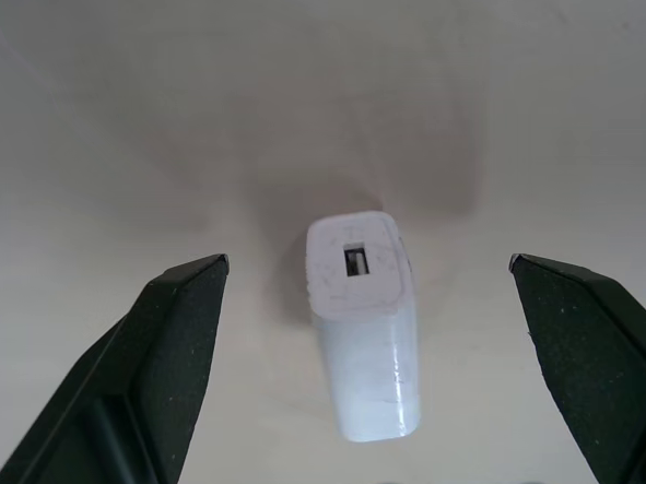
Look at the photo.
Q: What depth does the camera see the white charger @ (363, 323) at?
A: 8.5 cm from the camera.
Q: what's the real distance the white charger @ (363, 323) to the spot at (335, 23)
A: Around 5.8 cm, point to point.
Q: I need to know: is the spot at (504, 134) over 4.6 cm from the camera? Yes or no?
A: yes
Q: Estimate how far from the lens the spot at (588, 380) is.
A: The depth is 7.2 cm.
